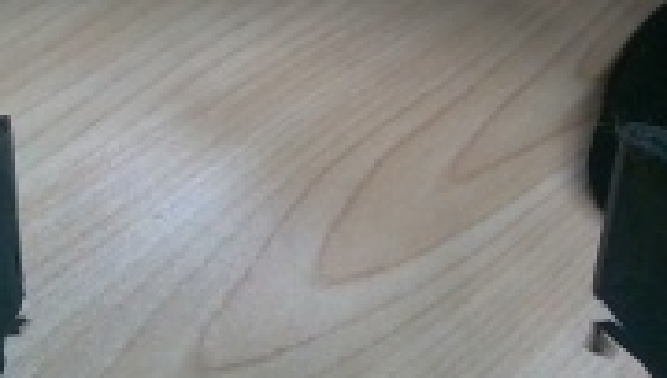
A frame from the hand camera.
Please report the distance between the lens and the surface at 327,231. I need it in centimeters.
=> The distance from the camera to the surface at 327,231 is 15.6 centimeters.
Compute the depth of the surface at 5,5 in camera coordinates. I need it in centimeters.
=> Along the camera's viewing axis, the surface at 5,5 is 16.7 centimeters out.
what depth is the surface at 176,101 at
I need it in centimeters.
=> Measured from the camera, the surface at 176,101 is 16.5 centimeters away.
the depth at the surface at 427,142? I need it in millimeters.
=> From the lens, the surface at 427,142 is about 176 millimeters away.
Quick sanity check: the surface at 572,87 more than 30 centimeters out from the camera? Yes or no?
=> No.
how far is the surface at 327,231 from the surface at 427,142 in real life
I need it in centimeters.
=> The straight-line distance between the surface at 427,142 and the surface at 327,231 is 3.4 centimeters.
